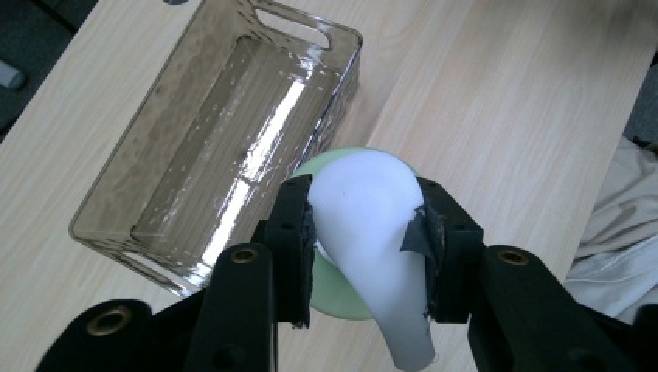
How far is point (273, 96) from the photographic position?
1.209ft

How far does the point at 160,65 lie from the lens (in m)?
0.39

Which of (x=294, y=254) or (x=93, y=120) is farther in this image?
(x=93, y=120)

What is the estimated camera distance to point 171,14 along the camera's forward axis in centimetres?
40.2

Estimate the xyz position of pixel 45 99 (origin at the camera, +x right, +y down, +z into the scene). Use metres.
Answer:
(-0.333, -0.102, 0.393)

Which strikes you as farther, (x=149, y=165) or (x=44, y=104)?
(x=44, y=104)

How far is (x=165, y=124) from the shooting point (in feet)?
1.08

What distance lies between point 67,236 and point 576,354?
0.44 meters

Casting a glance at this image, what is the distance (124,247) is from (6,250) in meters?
0.17

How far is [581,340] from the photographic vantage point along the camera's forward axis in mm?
49

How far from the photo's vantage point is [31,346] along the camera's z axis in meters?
0.34

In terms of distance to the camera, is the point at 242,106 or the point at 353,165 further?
the point at 242,106

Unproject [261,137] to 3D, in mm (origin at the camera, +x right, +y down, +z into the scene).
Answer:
(-72, -53, 360)

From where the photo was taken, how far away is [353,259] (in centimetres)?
9.2

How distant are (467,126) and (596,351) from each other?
0.33m

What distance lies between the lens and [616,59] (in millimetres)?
347

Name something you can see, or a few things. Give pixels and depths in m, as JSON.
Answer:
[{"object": "bin", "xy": [224, 132], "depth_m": 0.364}, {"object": "white cloth", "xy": [621, 225], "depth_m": 0.321}]

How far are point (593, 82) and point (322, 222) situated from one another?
1.270 ft
